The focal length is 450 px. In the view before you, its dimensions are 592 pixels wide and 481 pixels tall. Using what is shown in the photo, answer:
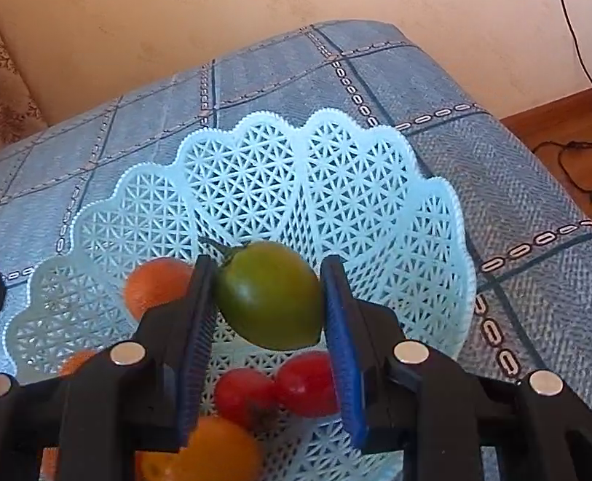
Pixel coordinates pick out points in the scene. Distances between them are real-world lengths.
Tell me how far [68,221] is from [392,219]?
270 mm

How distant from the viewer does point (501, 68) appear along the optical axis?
3.792ft

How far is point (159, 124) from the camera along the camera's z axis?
1.346 feet

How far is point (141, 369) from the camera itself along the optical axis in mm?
77

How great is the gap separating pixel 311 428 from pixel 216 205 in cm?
13.8

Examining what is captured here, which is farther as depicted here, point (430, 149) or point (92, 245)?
point (430, 149)

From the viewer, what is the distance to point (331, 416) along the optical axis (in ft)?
0.552

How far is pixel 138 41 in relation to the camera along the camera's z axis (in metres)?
0.994

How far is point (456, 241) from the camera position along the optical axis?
143mm

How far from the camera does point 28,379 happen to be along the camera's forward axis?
18.3 cm

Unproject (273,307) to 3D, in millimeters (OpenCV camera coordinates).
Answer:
(-5, 17, 110)

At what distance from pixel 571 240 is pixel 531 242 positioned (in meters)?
0.022

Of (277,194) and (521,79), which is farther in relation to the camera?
(521,79)

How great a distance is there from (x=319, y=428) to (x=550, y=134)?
1.453 metres

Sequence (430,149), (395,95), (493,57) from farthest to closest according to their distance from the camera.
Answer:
(493,57) > (395,95) > (430,149)

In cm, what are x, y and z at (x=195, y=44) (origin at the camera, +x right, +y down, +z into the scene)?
(-25.1, -48.4, 102.2)

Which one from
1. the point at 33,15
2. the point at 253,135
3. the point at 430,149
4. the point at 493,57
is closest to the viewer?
the point at 253,135

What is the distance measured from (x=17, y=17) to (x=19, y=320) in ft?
3.550

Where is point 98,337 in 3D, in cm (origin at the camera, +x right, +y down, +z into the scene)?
(-10.4, 5.6, 22.3)

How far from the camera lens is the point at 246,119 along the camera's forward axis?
0.236m

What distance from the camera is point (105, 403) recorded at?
6.5 centimetres

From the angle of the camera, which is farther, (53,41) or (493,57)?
(493,57)

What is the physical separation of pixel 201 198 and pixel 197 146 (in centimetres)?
3.0
